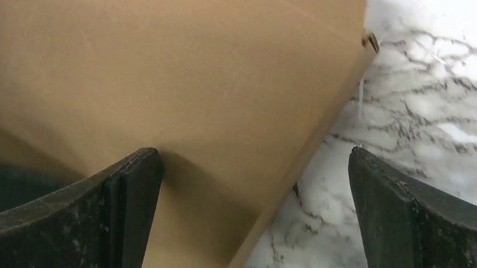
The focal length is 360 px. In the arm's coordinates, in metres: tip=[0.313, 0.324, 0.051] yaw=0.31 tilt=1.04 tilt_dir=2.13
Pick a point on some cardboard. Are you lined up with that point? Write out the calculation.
Cardboard: at (160, 33)
Spot straight below the gripper: (253, 155)
Gap right in the picture ≈ -0.030 m
Gap up in the picture ≈ 0.050 m
Picture right, in the arm's axes = (cos(yaw), sin(yaw)) = (cos(0.31), sin(0.31)) = (0.952, 0.305)
Picture up, in the arm's axes = (-sin(yaw), cos(yaw)) = (-0.305, 0.952)
Move = gap right × picture right + gap up × picture up = -0.030 × (0.952, 0.305) + 0.050 × (-0.305, 0.952) = (-0.044, 0.038) m
Goal = tip + move = (0.313, 0.324) + (-0.044, 0.038) = (0.269, 0.362) m
Distance to move = √((-0.044)² + 0.038²) = 0.058 m
Lined up (within 0.02 m)? 0.058 ≥ 0.02, so no
